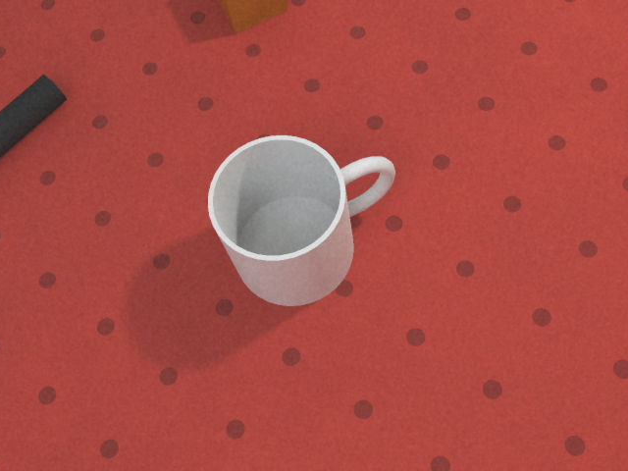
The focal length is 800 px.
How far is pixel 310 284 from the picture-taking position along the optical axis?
50.1 cm

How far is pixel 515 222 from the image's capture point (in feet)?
1.768

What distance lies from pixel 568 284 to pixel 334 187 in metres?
0.164

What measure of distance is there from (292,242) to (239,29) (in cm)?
18.5

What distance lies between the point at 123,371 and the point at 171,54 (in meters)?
0.249

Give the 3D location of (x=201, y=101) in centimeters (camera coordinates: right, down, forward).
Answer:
(-8.4, -10.0, 60.3)

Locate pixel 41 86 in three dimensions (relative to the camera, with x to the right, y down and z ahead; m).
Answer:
(-0.200, -0.109, 0.591)

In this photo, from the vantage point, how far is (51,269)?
0.560m

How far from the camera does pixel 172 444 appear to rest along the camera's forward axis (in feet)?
1.654

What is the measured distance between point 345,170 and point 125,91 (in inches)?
8.63

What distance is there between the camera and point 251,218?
1.823 ft

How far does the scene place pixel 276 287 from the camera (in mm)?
500

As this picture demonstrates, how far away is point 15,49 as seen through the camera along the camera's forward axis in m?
0.640

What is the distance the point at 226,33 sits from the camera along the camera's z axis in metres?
0.625

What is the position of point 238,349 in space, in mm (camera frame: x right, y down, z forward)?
(-49, 74, 524)

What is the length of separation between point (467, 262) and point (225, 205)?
164 millimetres

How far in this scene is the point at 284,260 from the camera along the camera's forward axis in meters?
0.457

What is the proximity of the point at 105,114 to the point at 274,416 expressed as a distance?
26.5 cm
